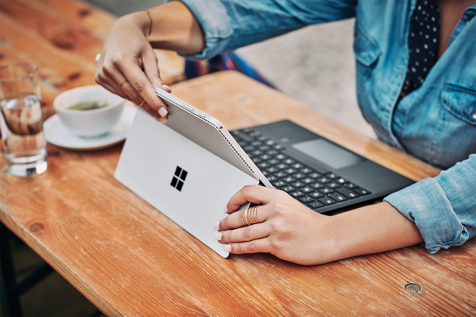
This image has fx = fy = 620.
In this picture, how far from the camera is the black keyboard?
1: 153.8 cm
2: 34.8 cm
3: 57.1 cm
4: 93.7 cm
4
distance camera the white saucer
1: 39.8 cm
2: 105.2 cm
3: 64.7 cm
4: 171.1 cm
2
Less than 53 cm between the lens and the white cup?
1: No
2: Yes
1
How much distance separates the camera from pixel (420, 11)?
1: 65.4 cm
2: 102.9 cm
2
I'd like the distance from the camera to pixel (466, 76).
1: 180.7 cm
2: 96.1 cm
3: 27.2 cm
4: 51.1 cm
2
